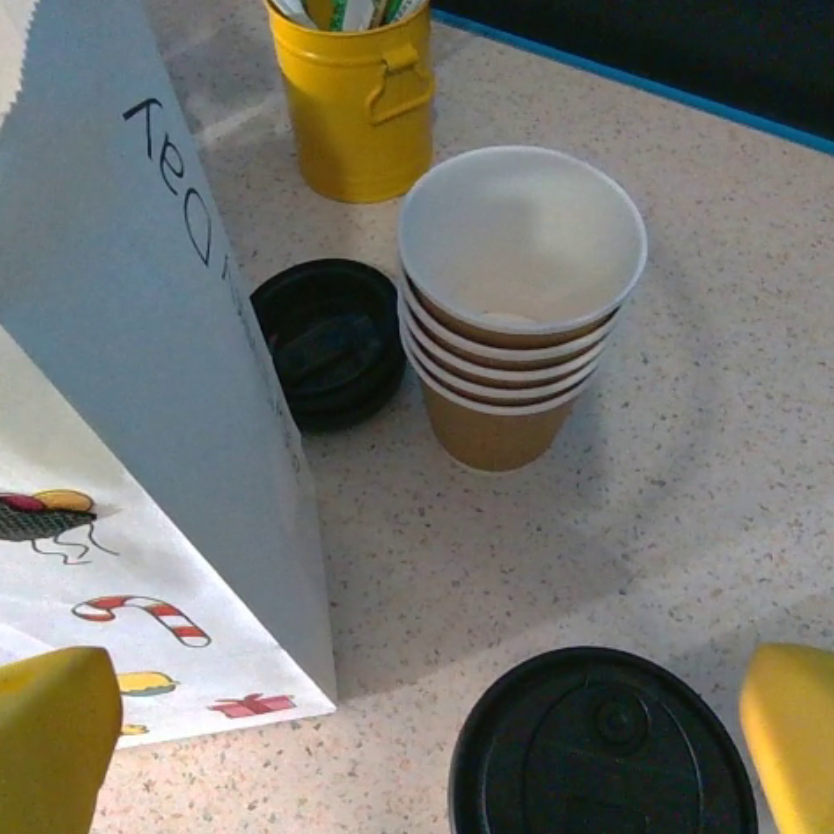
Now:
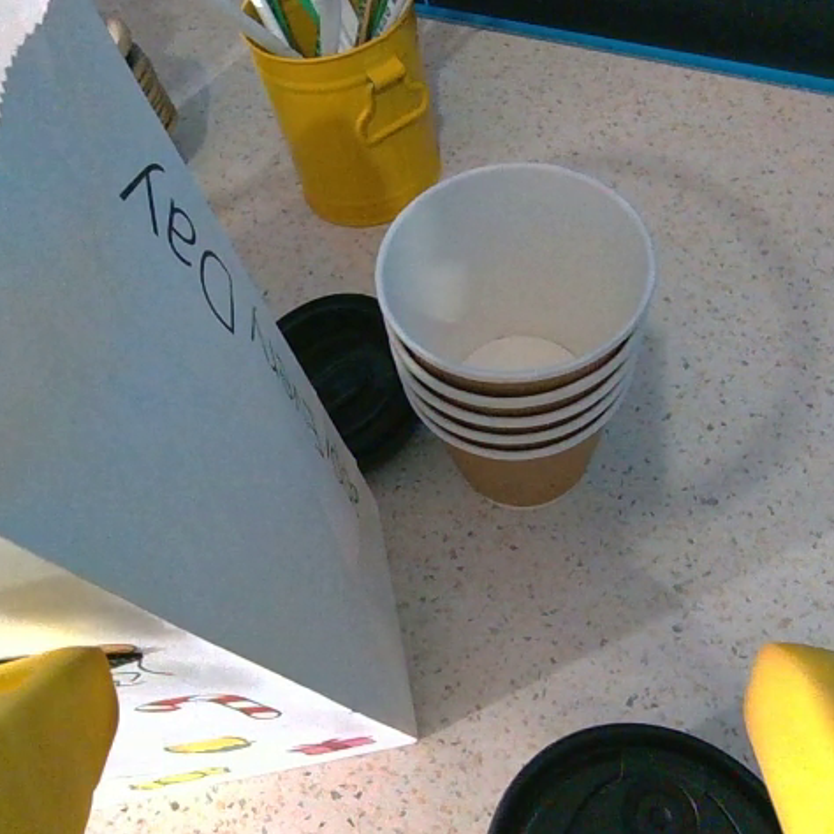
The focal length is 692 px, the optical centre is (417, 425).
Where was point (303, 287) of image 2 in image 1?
[292, 252]
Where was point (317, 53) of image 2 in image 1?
[333, 29]
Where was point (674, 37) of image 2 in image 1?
[654, 69]
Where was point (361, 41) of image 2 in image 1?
[376, 24]
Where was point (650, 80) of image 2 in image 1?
[630, 104]
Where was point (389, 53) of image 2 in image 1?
[405, 39]
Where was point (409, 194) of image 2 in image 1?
[401, 177]
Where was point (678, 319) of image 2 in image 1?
[641, 319]
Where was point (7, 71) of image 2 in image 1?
moved
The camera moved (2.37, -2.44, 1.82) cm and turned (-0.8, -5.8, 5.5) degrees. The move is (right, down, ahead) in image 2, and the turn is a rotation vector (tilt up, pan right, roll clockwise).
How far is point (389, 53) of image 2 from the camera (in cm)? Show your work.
Match in image 1: (405, 39)
Lens distortion: small
Corrected for the turn = (405, 39) rotated by (0.8, 5.8, -5.5) degrees = (437, 26)
Parallax in x = 437 - 389 = 48 px
Pixels from centre = 437 - 417 = 20 px
Depth = (focal length · move right - pixels from centre · move ahead) / parallax = (692 · 2.37 - 20 · 1.82) / 48 = (1640.04 - 36.4) / 48 = 1603.64 / 48 = 33.4 cm
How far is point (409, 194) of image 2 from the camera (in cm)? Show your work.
Match in image 1: (401, 177)
Lens distortion: small
Corrected for the turn = (401, 177) rotated by (0.8, 5.8, -5.5) degrees = (447, 165)
Parallax in x = 447 - 409 = 38 px
Pixels from centre = 447 - 417 = 30 px
Depth = (focal length · move right - pixels from centre · move ahead) / parallax = (692 · 2.37 - 30 · 1.82) / 38 = (1640.04 - 54.6) / 38 = 1585.44 / 38 = 41.7 cm
